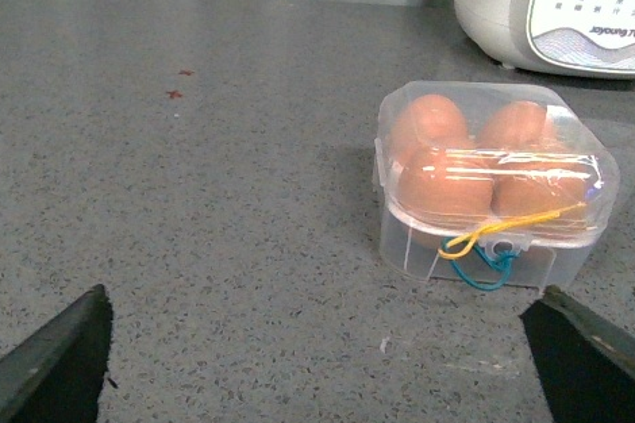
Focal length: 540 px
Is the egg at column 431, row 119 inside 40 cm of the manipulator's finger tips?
yes
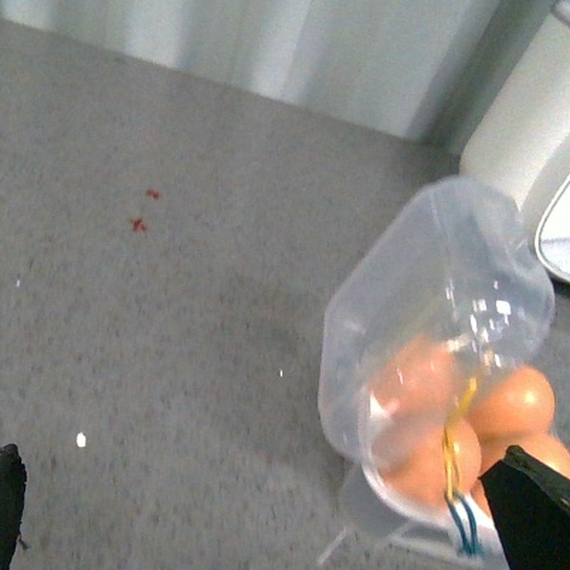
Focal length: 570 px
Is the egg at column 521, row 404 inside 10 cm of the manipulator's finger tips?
no
